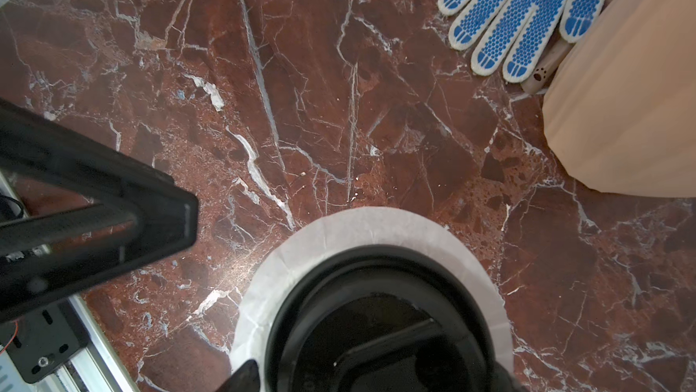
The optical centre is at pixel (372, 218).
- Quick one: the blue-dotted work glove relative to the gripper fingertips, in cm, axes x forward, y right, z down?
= (18.6, 16.1, -25.9)
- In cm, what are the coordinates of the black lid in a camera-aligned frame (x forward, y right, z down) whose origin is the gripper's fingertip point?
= (-0.5, 0.3, -0.5)
